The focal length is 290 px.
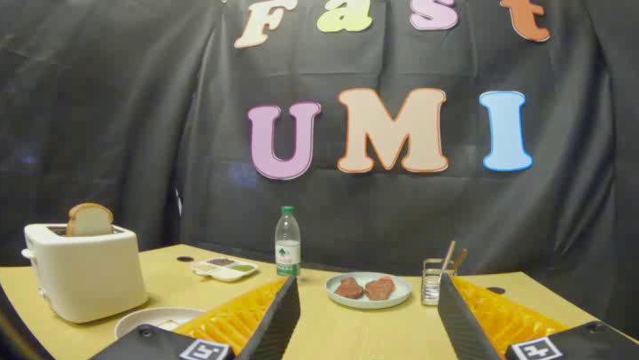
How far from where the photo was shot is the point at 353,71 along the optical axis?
3.446ft

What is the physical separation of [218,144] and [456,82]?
3.313 ft

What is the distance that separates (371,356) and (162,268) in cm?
66.5

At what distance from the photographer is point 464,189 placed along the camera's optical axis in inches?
34.89

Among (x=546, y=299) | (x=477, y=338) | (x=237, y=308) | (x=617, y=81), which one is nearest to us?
(x=477, y=338)

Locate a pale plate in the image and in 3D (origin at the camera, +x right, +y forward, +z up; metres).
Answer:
[370, 300], at (0.106, 0.627, -0.327)

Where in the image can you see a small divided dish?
(224, 269)

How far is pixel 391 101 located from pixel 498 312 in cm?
100.1

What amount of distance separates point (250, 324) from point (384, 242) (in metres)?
0.916

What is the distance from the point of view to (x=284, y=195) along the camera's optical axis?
1.101 meters

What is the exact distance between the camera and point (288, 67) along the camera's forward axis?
3.783ft

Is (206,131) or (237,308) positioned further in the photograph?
(206,131)

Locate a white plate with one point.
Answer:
(150,316)

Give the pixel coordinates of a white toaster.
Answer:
(86, 271)

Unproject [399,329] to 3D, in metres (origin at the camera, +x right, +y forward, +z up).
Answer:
(0.137, 0.479, -0.335)

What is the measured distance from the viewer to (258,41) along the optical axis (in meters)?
1.235

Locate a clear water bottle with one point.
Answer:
(287, 242)

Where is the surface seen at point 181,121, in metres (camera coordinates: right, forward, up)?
(-0.645, 1.204, 0.287)

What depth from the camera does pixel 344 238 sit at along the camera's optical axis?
1012 millimetres

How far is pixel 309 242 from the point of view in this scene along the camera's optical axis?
105.2cm

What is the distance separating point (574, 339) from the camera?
50 millimetres

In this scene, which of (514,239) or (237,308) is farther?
(514,239)
